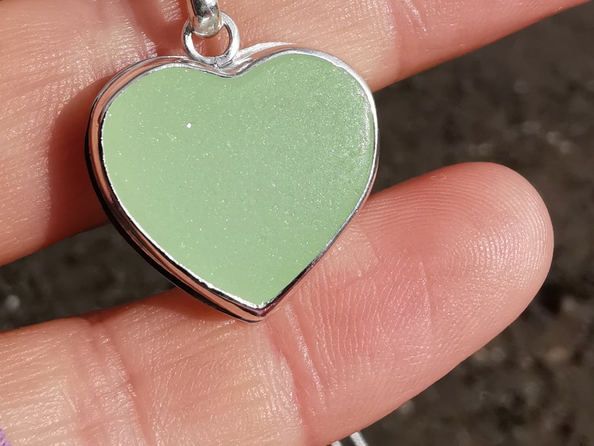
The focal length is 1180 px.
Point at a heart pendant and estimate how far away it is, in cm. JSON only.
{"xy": [234, 167], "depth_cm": 10.2}
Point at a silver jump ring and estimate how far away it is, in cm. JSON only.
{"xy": [221, 57], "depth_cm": 10.4}
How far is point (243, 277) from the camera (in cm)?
10.2
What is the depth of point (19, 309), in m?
0.126
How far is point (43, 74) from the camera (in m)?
0.104
